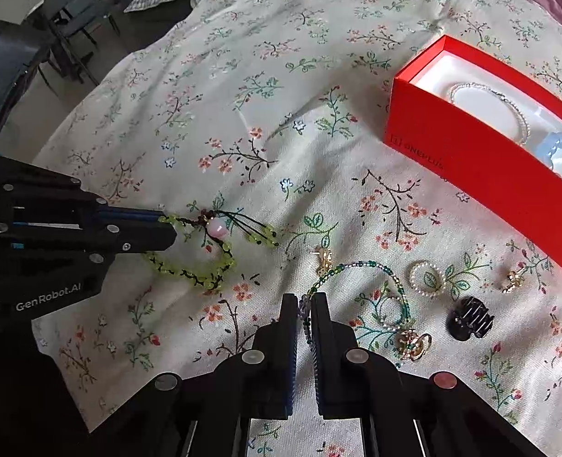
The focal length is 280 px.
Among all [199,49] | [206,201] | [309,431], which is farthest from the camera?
[199,49]

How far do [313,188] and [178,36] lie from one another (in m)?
0.408

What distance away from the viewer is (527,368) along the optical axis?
0.098 m

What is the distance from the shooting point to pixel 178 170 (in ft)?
0.657

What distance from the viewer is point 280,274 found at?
156 mm

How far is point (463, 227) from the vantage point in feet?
0.471

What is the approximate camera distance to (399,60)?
218 mm

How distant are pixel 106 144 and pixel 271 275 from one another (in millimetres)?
244

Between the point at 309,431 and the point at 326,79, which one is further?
the point at 326,79

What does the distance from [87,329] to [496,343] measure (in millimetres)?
261

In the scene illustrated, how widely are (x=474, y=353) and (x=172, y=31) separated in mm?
703

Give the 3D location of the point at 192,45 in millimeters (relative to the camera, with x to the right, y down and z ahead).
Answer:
(-135, -266, 337)

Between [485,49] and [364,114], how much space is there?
0.654 ft

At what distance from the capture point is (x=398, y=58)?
0.219 metres

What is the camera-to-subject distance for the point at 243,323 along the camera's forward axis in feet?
0.483

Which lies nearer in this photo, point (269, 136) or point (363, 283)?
point (363, 283)

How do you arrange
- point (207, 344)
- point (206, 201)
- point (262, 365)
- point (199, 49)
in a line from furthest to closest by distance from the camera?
point (199, 49) → point (206, 201) → point (207, 344) → point (262, 365)

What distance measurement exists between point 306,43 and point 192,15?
0.408m

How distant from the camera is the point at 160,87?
27.9 cm

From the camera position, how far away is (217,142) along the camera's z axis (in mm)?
204

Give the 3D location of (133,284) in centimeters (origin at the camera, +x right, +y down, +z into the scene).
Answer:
(-9.7, 3.6, 16.6)

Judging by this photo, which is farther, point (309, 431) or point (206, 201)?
point (206, 201)

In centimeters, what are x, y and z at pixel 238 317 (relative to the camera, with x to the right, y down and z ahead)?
(-2.3, 4.9, 14.9)
